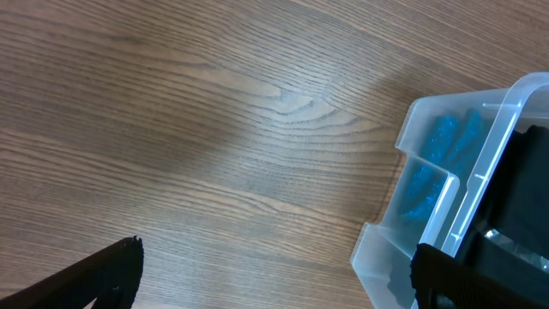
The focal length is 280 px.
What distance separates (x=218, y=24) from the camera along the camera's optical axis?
0.278 m

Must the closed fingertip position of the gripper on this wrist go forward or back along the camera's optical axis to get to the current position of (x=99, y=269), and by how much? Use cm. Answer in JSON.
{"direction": "back", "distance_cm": 2.2}

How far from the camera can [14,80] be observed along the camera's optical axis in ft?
0.840

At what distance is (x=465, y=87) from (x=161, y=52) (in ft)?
1.167

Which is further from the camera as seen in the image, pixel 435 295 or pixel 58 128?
pixel 58 128

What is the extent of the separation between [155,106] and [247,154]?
0.107m

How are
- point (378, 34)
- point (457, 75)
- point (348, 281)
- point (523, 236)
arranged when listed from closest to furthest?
point (523, 236), point (378, 34), point (457, 75), point (348, 281)

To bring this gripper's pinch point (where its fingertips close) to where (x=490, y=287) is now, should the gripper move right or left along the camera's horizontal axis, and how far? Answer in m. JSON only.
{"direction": "right", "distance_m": 0.051}

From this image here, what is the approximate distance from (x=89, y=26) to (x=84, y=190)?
0.163 meters

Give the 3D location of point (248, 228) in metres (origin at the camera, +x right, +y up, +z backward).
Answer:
(-0.033, -0.087, -0.331)

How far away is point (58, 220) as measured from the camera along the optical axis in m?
0.290

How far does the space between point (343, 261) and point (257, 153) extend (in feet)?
0.614

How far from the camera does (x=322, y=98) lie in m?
0.314

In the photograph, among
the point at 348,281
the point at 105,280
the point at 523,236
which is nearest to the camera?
the point at 105,280

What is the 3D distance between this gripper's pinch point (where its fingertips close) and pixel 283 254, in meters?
0.268

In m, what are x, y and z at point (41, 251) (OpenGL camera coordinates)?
(-0.250, -0.101, -0.293)

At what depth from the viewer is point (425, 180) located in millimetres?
337

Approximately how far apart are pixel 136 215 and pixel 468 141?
14.76 inches

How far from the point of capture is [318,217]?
346 mm

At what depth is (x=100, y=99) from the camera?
273mm

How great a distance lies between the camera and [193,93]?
287 mm

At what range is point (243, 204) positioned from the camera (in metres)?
0.324

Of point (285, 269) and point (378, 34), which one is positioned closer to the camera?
point (378, 34)

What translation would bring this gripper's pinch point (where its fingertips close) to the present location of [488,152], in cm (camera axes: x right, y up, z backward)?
(16.2, 3.6, -11.4)

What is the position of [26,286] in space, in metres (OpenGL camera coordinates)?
(-0.270, -0.141, -0.298)

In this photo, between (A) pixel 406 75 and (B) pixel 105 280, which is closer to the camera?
(B) pixel 105 280

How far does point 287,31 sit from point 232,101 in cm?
9.3
